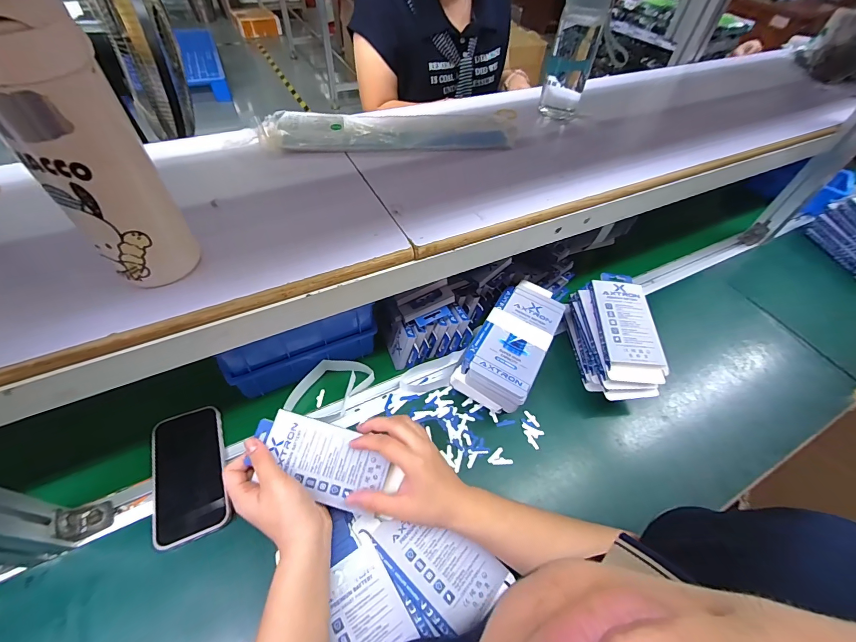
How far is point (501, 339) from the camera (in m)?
0.492
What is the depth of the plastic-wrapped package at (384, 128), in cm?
48.9
